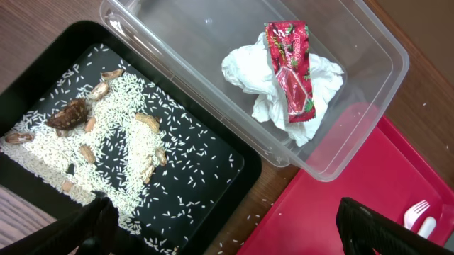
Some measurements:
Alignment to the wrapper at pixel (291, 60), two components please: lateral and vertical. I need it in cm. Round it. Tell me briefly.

I'd say 8 cm right and 2 cm up.

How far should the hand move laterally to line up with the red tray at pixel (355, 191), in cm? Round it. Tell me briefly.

21 cm right or so.

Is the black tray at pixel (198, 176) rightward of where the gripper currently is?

No.

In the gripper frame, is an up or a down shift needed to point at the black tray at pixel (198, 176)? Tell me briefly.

Move the gripper down.

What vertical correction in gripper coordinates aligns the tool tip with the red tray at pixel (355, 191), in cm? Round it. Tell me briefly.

The gripper should go 18 cm down.

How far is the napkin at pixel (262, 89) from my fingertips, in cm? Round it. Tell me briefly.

The napkin at pixel (262, 89) is 21 cm away.

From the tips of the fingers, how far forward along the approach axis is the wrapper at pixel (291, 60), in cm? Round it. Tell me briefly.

22 cm from the fingertips.

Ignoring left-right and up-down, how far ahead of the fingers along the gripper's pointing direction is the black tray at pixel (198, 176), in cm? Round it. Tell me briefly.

18 cm from the fingertips.

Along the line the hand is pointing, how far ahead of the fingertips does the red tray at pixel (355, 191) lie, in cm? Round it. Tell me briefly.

21 cm in the pointing direction.

